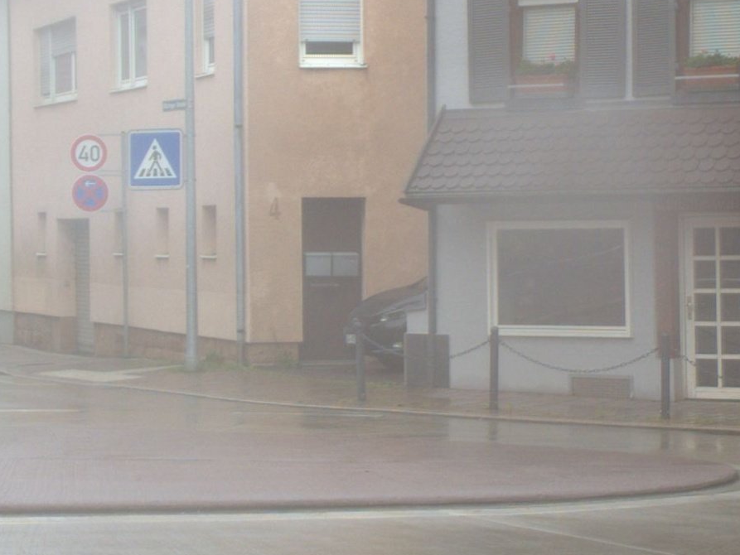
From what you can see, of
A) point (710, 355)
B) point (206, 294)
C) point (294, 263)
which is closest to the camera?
point (710, 355)

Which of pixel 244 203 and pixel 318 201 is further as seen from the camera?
pixel 318 201

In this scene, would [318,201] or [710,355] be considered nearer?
[710,355]

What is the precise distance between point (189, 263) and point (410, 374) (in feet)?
27.6

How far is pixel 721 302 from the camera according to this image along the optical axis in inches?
1413

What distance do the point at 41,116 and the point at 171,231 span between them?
9.40 meters

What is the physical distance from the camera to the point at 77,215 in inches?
1951

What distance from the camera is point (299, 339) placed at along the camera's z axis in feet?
126

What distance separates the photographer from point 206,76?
4155cm

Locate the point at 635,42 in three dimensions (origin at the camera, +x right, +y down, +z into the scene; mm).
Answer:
(2829, -2495, 30518)

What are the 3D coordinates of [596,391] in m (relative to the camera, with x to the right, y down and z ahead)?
(2.45, 1.22, 30.90)

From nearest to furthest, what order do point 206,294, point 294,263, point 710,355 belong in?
1. point 710,355
2. point 294,263
3. point 206,294

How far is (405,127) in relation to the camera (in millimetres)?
38874

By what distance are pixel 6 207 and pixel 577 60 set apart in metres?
26.4

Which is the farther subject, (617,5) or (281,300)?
(281,300)

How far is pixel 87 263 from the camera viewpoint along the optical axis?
49297 mm

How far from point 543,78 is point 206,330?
11.9m

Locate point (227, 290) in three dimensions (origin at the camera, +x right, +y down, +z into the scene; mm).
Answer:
(-2027, 182, 40459)

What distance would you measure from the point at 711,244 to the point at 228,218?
1181 centimetres

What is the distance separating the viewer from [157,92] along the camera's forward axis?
4414cm

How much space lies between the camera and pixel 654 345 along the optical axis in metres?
30.4

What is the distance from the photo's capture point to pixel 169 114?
143 feet

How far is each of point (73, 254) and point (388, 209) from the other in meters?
12.2
